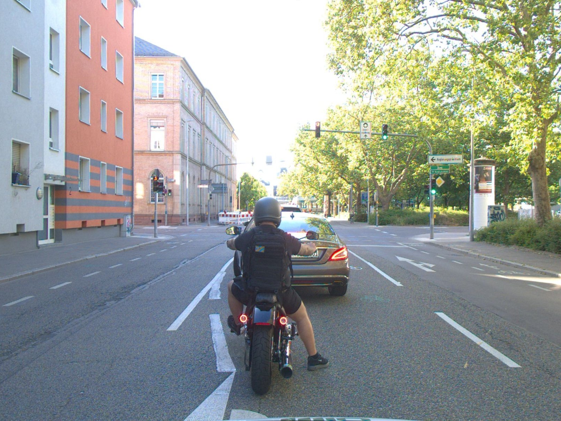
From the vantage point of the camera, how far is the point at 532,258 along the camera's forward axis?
692 inches

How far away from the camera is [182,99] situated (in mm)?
50664

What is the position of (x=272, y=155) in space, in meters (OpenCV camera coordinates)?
(-0.70, -4.84, 52.00)

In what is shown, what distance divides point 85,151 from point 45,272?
421 inches

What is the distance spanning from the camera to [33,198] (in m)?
19.1

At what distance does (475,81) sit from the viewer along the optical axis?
25031mm

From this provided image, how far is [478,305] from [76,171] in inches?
716

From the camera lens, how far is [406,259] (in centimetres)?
1786

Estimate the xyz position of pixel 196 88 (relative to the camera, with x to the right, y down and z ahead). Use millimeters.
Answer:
(-8427, -11669, 57315)

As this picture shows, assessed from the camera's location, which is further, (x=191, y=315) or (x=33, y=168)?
(x=33, y=168)

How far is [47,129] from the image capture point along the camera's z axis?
802 inches

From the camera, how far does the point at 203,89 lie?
59886 millimetres

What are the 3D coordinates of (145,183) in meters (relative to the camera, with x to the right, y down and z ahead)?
(-11.49, -2.17, 48.42)

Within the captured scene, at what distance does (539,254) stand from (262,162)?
35320 mm

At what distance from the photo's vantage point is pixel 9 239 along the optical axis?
1781 cm

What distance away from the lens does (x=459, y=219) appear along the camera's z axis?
5156 centimetres

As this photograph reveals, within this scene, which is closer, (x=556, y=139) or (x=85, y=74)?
(x=556, y=139)

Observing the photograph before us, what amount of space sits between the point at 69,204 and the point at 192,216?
3237 cm

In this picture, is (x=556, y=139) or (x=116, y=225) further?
(x=116, y=225)

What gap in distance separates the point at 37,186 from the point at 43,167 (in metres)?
0.77

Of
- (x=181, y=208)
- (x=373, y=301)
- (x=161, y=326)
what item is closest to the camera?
(x=161, y=326)

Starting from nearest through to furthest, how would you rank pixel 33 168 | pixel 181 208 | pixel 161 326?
1. pixel 161 326
2. pixel 33 168
3. pixel 181 208

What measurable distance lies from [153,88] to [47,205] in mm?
28962
